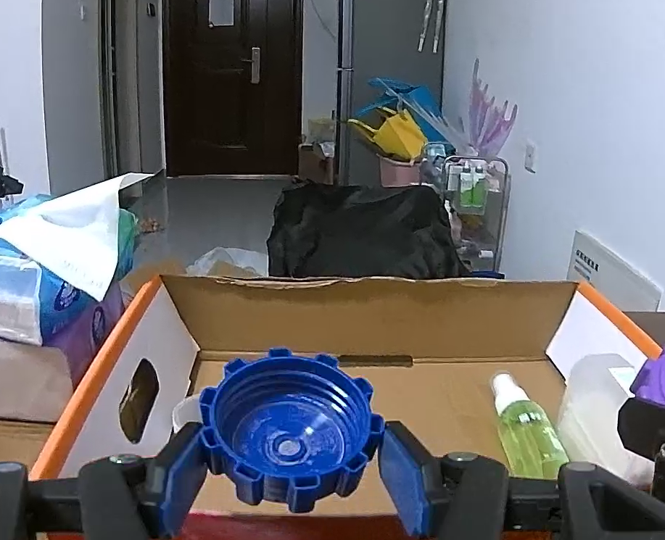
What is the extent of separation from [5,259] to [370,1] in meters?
2.784

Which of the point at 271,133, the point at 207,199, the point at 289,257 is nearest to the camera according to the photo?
the point at 289,257

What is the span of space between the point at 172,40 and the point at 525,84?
341.3 cm

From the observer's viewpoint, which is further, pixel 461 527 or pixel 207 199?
pixel 207 199

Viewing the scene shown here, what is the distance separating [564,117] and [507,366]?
132.3 centimetres

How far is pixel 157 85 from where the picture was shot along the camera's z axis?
4.210 meters

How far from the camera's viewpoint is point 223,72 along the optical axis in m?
4.327

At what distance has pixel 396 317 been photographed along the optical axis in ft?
1.324

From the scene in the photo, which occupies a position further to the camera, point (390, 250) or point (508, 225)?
point (508, 225)

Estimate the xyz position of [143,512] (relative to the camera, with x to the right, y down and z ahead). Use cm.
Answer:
(-3.7, 4.8, 9.6)

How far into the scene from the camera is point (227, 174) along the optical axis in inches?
182.38

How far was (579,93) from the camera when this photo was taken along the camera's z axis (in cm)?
138.6

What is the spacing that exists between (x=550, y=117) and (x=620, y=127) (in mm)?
405

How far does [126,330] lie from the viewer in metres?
0.299

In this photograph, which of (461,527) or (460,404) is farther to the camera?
(460,404)

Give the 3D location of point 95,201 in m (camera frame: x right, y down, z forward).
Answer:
(-0.153, -0.046, 0.328)

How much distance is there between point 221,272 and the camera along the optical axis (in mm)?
1906

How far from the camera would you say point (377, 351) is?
41.4 cm

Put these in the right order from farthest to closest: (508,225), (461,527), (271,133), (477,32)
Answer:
(271,133) > (477,32) > (508,225) > (461,527)

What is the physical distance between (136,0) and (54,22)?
4.754ft

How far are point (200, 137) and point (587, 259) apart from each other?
3.811 metres

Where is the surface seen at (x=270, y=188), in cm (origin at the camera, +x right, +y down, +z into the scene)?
(-48.7, -64.3, 423.9)

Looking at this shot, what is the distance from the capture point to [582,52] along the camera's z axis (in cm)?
133.6
